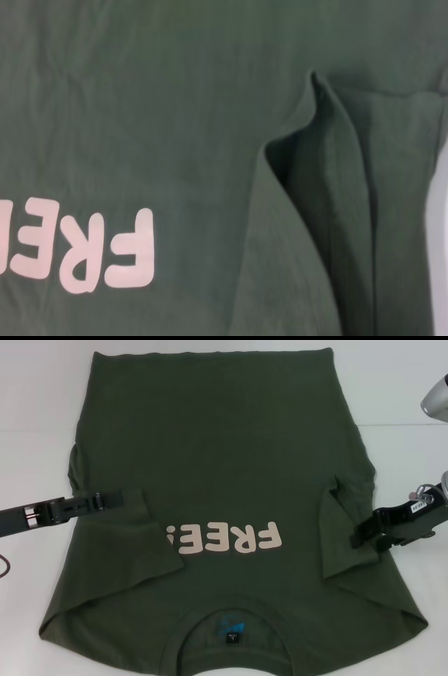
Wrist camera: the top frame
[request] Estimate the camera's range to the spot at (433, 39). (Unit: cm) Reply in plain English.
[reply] Relative to the camera, the spot at (433, 39) sits at a depth of 22.0 centimetres.
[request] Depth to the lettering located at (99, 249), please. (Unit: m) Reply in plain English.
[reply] The lettering located at (99, 249) sits 0.278 metres from the camera.
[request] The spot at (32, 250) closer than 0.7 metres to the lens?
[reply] yes
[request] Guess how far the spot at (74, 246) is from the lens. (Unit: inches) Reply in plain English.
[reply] The spot at (74, 246) lies at roughly 11.3 inches from the camera.
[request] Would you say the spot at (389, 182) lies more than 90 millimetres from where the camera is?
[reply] yes
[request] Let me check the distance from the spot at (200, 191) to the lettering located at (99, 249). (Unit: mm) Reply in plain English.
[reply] The spot at (200, 191) and the lettering located at (99, 249) are 77 millimetres apart.
